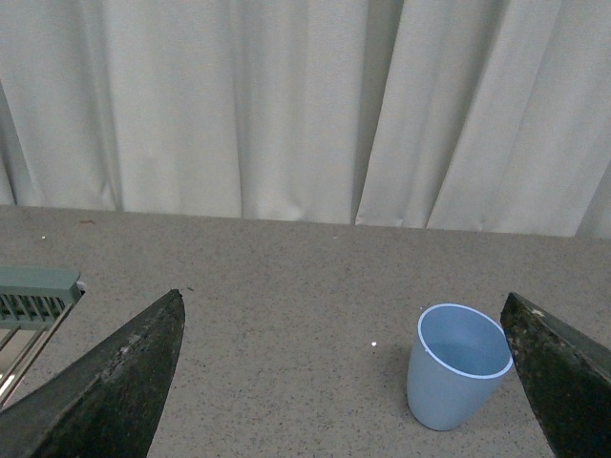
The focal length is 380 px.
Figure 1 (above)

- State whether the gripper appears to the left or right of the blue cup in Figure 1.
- Left.
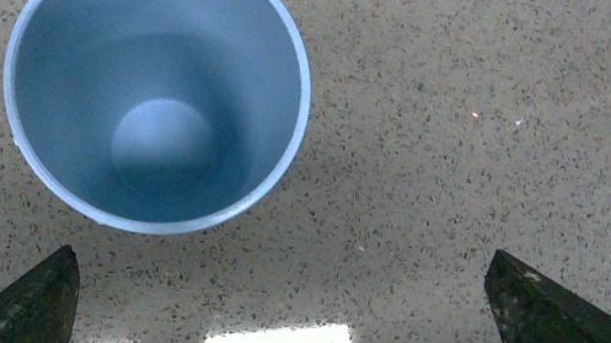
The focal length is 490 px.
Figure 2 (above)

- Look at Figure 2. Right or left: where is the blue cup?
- Left.
